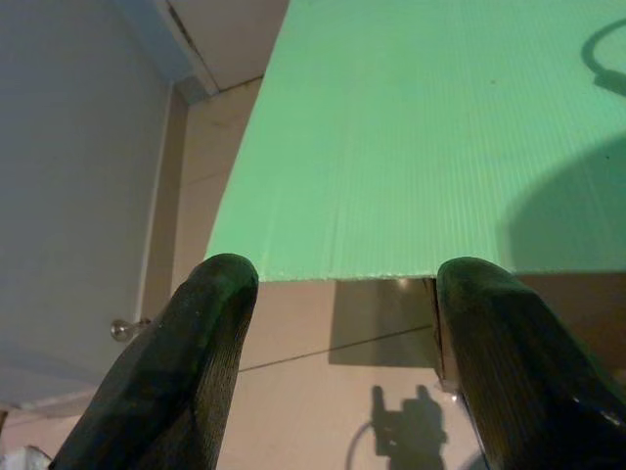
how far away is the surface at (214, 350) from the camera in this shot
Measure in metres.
approximately 0.069 m
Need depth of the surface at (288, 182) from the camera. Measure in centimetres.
approximately 25.5 cm
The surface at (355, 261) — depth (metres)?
approximately 0.204 m
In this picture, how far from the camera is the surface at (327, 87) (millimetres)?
approximately 300 mm
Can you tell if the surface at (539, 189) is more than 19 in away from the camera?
nope
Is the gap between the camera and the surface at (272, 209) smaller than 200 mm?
nope
